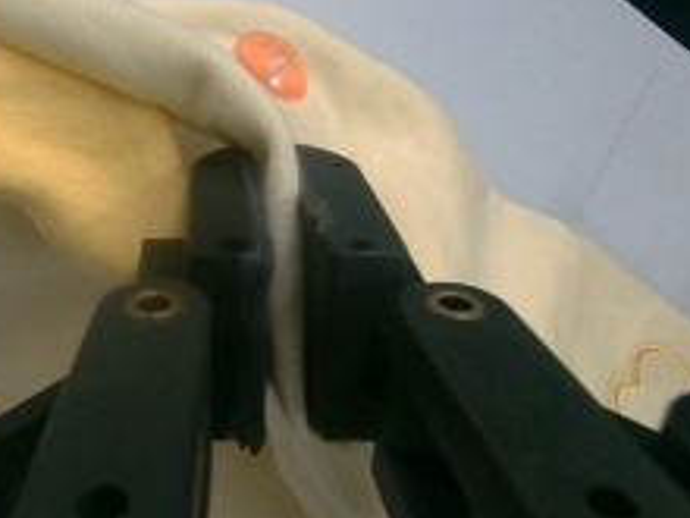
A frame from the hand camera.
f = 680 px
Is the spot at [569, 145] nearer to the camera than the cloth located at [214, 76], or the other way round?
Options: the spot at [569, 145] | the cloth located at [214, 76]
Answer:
the cloth located at [214, 76]
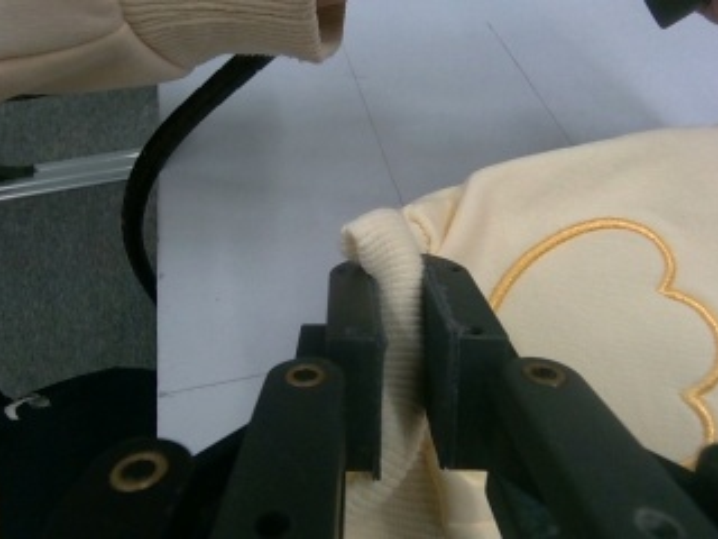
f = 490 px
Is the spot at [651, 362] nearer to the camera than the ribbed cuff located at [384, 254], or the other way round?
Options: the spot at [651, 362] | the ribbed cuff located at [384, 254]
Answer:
the ribbed cuff located at [384, 254]
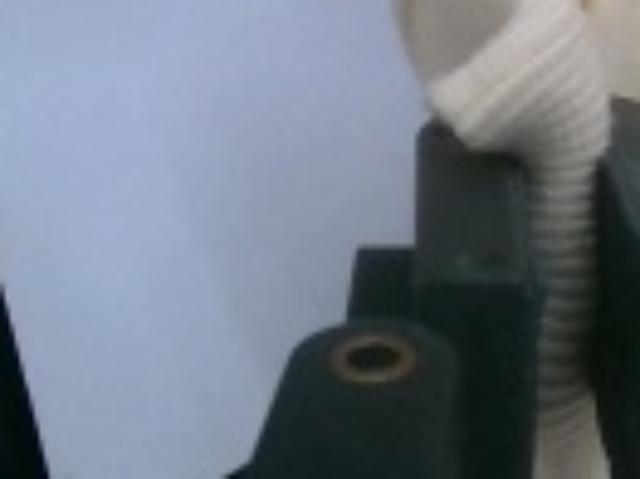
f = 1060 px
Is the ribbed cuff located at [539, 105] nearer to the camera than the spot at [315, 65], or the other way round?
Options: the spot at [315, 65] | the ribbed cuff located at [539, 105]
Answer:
the ribbed cuff located at [539, 105]
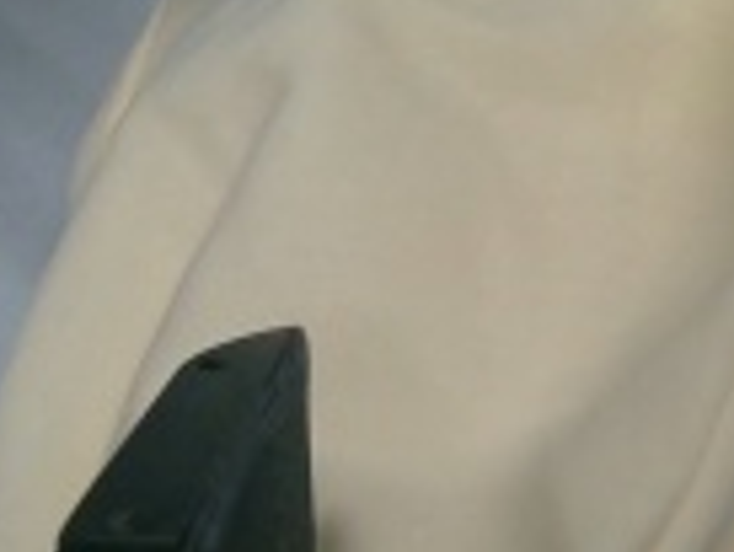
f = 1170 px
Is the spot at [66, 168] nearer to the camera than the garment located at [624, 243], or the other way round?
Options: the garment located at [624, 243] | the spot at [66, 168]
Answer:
the garment located at [624, 243]
